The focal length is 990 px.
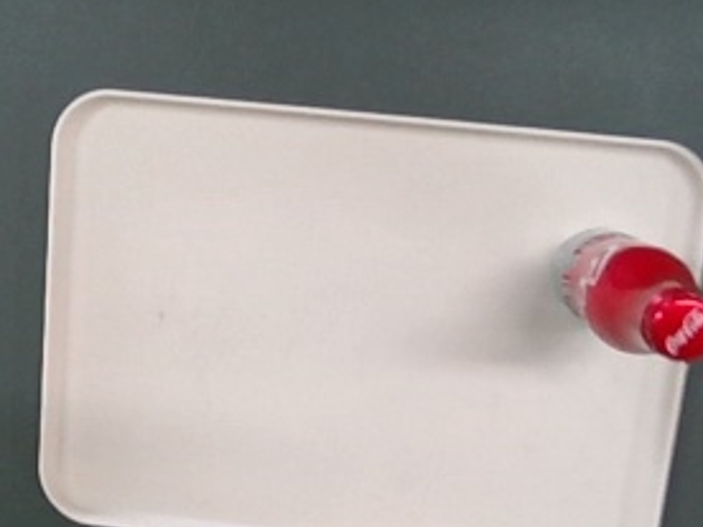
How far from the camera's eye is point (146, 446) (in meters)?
0.59

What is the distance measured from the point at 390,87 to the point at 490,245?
106mm

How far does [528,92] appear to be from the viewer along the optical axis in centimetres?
56.3

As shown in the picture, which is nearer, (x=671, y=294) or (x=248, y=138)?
(x=671, y=294)

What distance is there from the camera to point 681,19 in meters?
0.56

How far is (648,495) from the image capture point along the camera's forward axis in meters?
0.58

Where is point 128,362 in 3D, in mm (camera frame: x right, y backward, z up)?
(-135, -584, -60)

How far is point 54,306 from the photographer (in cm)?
58.2

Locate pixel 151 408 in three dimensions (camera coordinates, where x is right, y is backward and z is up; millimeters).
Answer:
(-122, -587, -89)

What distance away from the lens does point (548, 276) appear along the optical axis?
57.3cm

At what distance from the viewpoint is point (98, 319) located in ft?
1.91

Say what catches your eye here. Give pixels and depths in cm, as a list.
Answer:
- tray (334,339): 57.9 cm

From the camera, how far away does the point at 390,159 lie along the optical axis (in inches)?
22.35

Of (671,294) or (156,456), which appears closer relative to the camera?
(671,294)

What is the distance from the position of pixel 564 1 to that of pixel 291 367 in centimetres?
25.6

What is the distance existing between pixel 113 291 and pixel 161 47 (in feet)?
0.47

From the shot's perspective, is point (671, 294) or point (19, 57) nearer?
point (671, 294)

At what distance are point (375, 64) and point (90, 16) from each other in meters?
0.17
